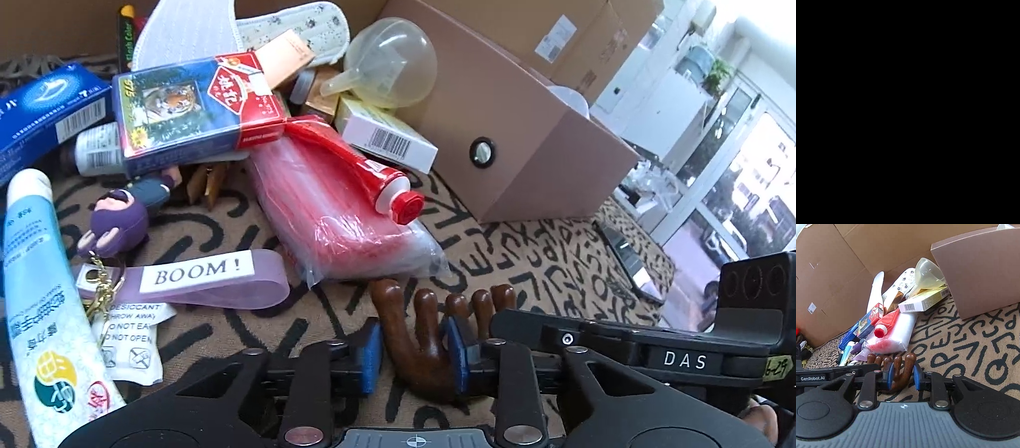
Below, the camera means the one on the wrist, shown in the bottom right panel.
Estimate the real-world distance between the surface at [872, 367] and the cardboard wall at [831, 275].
About 48.0 cm.
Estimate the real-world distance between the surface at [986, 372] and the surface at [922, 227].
About 40.9 cm.
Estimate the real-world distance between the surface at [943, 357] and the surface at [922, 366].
About 3.2 cm.
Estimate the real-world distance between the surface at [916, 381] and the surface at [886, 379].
About 2.6 cm.
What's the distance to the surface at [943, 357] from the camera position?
About 16.5 cm.
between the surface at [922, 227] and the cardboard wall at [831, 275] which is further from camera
The cardboard wall at [831, 275].
